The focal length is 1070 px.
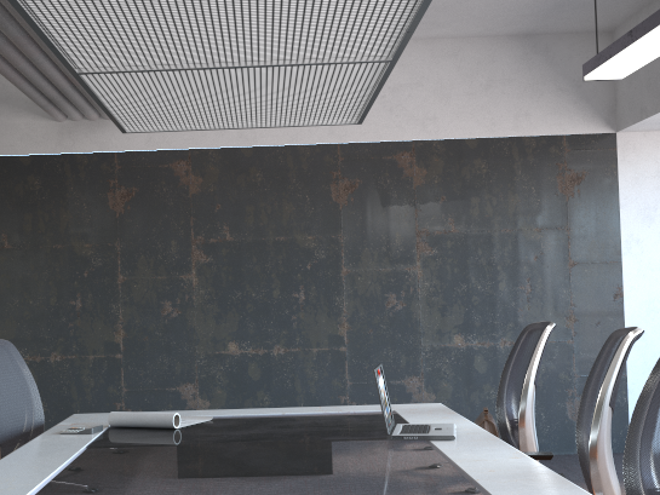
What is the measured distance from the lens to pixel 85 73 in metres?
4.45

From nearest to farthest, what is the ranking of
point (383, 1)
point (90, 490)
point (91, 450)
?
point (90, 490), point (383, 1), point (91, 450)

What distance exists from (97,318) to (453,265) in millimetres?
2885

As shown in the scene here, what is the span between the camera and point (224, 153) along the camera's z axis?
340 inches

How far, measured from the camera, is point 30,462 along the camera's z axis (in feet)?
12.5

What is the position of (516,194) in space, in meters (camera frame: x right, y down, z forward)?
(1.48, -0.42, 8.76)

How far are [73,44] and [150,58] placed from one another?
0.40 metres

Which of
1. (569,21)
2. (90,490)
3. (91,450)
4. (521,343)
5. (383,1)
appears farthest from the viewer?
(569,21)

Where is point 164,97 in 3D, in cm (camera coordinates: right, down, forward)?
(-81, -73, 519)

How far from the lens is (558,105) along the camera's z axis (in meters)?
8.81

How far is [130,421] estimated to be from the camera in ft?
15.8

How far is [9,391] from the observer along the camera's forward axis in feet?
16.8

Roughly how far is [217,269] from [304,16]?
16.2 feet

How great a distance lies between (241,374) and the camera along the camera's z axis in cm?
856

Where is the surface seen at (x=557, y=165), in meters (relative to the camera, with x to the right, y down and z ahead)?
(1.80, -0.65, 8.79)

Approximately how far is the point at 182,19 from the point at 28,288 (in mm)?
5208

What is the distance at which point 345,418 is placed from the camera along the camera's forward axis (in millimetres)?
5045

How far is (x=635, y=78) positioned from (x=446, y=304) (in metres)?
2.23

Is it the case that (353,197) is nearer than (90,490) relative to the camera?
No

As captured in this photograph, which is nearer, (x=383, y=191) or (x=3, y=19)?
(x=3, y=19)

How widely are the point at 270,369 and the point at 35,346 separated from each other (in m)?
1.90

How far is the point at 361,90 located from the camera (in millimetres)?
5263

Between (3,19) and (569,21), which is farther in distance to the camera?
(569,21)
